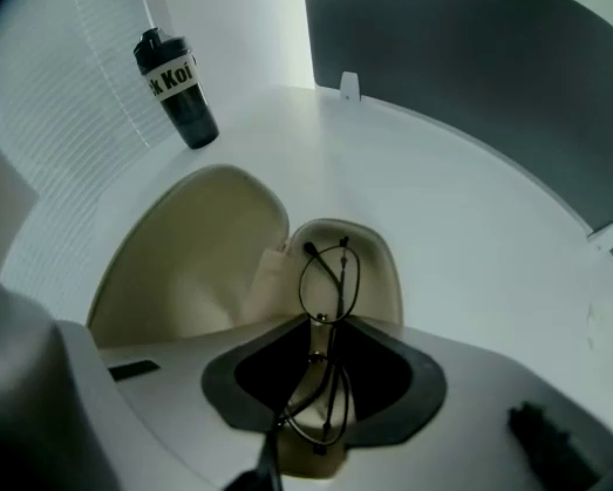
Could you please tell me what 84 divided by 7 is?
84 divided by 7 is 12.

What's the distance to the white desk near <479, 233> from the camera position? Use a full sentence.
The distance between the lens and the white desk near <479, 233> is 12.7 cm.

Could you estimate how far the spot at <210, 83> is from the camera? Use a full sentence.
From where the picture was taken, the spot at <210, 83> is about 36.7 cm away.

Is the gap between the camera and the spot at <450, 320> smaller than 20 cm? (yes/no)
Yes.

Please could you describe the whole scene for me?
A beige clamshell case lies open on a white desk, with thin wire-frame glasses at its right half, near the dark gripper. A dark bottle with a pale label stands near the top left, and a dark grey panel rises behind the desk on the right.

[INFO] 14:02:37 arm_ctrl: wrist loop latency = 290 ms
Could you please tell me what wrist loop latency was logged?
The logged wrist loop latency was 290 ms.

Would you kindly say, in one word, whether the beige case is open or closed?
Open

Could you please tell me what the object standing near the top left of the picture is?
A dark shaker bottle

